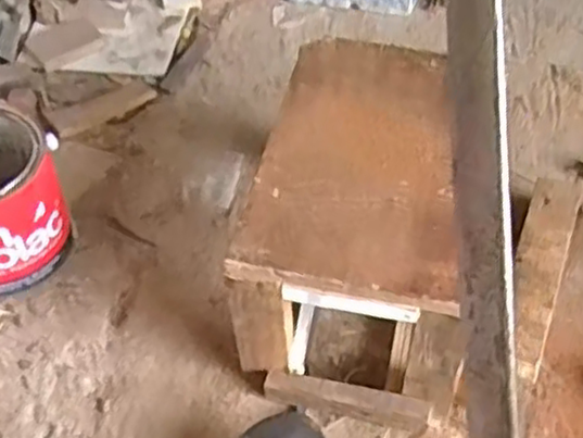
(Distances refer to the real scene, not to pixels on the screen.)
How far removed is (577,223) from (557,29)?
492 mm

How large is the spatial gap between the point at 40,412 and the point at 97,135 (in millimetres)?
408

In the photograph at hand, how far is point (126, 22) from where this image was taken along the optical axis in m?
1.22

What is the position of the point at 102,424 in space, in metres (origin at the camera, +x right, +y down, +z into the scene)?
(-0.194, 0.211, 0.812)

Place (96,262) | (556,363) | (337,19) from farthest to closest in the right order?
(337,19) → (96,262) → (556,363)

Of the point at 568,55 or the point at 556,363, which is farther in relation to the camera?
the point at 568,55

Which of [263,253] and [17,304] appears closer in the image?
[263,253]

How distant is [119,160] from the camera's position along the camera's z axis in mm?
1055

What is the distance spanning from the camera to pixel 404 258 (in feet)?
2.19

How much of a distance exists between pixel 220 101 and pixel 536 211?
47.4cm

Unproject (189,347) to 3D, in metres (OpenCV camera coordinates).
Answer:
(-0.113, 0.144, 0.877)

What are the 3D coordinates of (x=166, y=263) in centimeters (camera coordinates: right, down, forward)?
(-14.9, 5.4, 94.9)

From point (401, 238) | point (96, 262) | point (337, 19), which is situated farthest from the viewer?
point (337, 19)

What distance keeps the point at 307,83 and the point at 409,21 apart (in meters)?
0.47

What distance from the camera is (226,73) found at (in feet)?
3.77

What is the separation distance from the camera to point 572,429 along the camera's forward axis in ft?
2.59

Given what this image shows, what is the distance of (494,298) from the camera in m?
0.21

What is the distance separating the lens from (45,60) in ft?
3.81

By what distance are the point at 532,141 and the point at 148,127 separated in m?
0.54

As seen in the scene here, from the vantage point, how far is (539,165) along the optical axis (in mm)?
1066

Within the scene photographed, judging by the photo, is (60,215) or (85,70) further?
(85,70)

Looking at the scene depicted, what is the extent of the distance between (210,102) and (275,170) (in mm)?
400

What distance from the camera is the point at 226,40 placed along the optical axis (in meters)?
1.19
